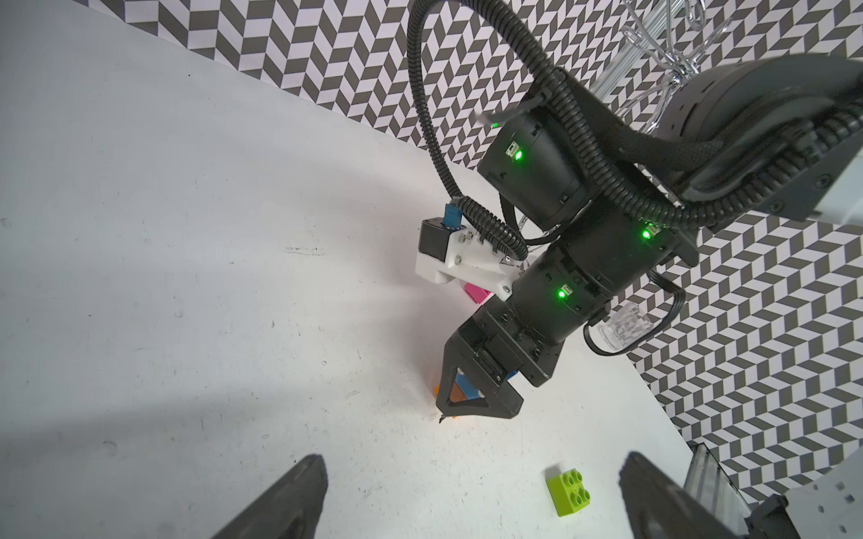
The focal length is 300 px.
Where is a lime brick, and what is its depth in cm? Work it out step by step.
Location: (567, 490)
Edge pixels: (552, 499), (583, 486)
Span in pixels = sqrt((583 - 552)^2 + (499 - 486)^2) = 34 px
Physical span ≈ 3.6 cm
Distance = focal length * physical span / span in pixels = 300 * 3.6 / 34 = 31.8 cm
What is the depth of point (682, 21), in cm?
64.2
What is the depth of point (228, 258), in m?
0.242
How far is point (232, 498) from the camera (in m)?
0.167
